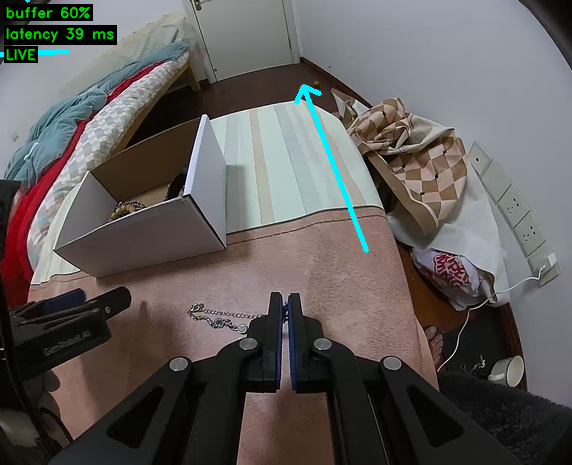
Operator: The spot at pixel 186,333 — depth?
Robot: 14.6 centimeters.
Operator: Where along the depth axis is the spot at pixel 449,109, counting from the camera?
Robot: 48.3 centimeters.
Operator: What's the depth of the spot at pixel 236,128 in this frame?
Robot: 28.7 centimeters.
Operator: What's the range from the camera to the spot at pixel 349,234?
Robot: 17.4 centimeters.
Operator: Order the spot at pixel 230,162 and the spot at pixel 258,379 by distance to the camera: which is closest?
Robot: The spot at pixel 258,379.
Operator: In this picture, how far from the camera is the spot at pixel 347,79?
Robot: 111.2 centimeters.
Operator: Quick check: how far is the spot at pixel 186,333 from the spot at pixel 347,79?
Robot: 147.8 centimeters.
